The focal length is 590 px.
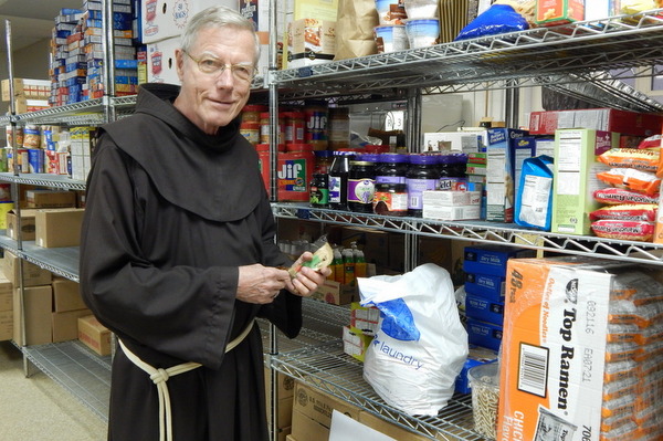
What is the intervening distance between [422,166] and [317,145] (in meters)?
0.80

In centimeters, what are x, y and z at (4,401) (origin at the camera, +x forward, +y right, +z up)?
(362, -199, -110)

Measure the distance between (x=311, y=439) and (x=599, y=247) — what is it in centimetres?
126

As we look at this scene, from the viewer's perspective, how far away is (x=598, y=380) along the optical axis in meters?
1.17

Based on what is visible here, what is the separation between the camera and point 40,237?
4.00 m

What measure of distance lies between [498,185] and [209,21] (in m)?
0.87

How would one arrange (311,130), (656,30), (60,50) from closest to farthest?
1. (656,30)
2. (311,130)
3. (60,50)

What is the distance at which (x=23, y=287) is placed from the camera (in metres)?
3.99

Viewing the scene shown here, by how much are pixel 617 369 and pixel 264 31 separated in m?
1.68

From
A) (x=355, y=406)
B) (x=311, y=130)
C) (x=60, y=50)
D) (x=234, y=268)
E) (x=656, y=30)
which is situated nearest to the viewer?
(x=656, y=30)

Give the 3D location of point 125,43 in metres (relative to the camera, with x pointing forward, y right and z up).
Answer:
(3.08, -1.07, 0.92)

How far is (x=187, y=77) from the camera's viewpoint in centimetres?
162

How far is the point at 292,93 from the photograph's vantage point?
2533 mm

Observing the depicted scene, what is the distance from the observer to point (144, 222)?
1.53m

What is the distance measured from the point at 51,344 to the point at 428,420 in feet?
11.1

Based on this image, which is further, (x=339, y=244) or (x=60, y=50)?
(x=60, y=50)

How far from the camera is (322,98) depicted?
2811 millimetres

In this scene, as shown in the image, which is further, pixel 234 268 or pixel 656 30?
pixel 234 268

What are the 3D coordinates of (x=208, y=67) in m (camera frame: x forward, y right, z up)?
(1.59, -0.33, 0.41)

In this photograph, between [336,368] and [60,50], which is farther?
[60,50]

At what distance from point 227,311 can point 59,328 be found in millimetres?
3195

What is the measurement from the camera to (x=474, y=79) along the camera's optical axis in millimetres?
1997

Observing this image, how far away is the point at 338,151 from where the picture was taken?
201 cm
